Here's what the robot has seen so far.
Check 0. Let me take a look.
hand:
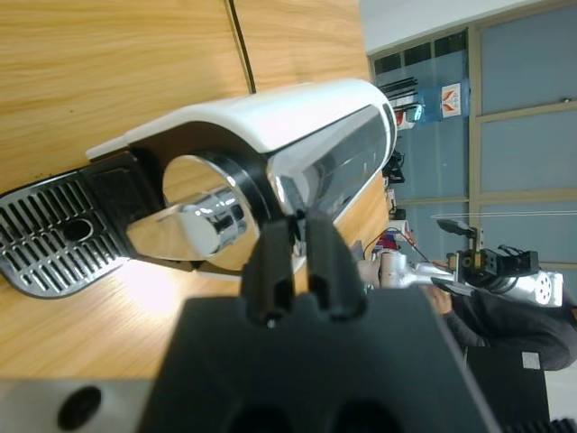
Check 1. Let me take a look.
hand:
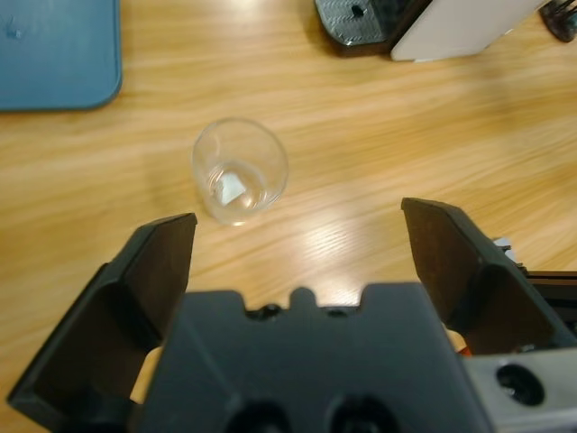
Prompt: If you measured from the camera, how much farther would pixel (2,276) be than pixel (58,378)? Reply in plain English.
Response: It's 0.16 m deeper.

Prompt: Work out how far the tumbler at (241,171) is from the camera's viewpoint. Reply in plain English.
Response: It's about 0.28 m away.

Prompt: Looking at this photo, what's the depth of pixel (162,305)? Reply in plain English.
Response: 0.09 m or so.

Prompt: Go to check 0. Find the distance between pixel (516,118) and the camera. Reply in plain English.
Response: I'd estimate 2.25 m.

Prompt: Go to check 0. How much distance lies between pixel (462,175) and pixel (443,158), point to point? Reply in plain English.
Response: About 0.24 m.

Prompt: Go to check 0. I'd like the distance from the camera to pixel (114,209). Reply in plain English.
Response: Close to 0.22 m.

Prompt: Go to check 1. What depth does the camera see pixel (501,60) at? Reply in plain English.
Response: The depth is 0.42 m.

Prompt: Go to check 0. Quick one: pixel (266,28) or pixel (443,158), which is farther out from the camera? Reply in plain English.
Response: pixel (443,158)

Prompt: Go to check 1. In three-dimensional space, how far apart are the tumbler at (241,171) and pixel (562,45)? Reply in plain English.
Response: Just about 0.67 m.

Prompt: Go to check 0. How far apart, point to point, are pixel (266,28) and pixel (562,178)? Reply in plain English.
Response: Roughly 2.99 m in a straight line.

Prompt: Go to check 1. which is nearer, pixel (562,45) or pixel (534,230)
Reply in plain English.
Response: Pixel (534,230), I think.

